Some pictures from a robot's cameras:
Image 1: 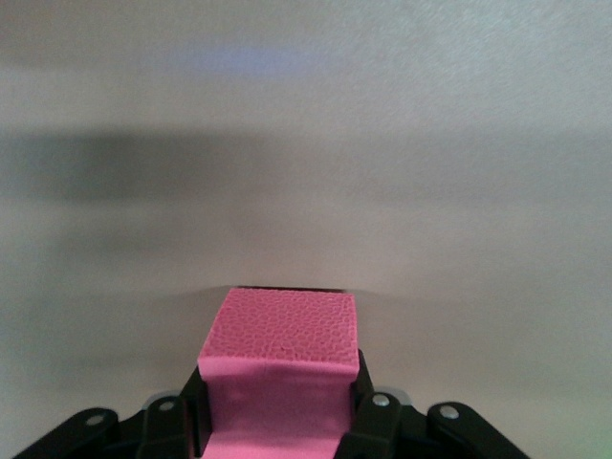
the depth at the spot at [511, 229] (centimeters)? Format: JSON {"value_cm": 17.3}
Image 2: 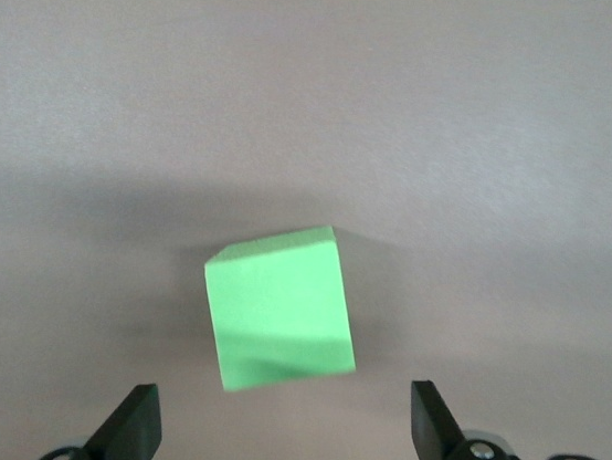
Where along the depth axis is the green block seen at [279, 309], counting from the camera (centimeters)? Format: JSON {"value_cm": 18.8}
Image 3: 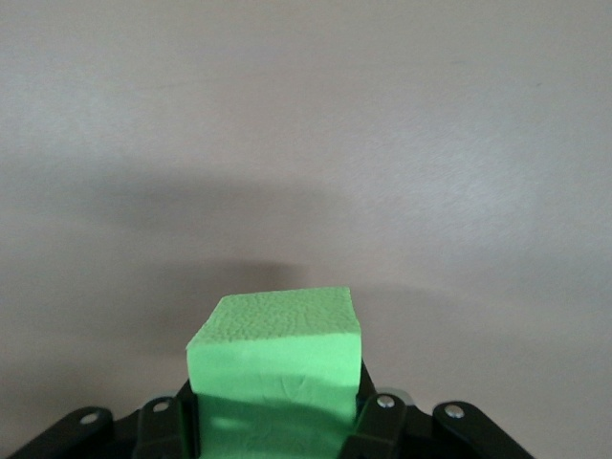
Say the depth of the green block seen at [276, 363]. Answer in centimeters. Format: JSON {"value_cm": 11.6}
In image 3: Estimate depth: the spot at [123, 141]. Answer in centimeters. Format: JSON {"value_cm": 22.6}
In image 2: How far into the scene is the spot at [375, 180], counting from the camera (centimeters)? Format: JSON {"value_cm": 23.6}
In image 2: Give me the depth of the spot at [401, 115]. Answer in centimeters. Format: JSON {"value_cm": 23.2}
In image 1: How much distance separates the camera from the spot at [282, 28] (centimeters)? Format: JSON {"value_cm": 14.0}
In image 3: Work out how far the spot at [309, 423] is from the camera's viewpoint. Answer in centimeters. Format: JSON {"value_cm": 11.9}
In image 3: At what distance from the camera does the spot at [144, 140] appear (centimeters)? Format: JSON {"value_cm": 22.6}
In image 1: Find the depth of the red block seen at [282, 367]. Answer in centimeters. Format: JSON {"value_cm": 12.6}
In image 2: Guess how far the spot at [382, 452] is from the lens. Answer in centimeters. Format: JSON {"value_cm": 25.5}
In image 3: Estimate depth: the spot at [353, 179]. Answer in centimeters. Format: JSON {"value_cm": 22.6}
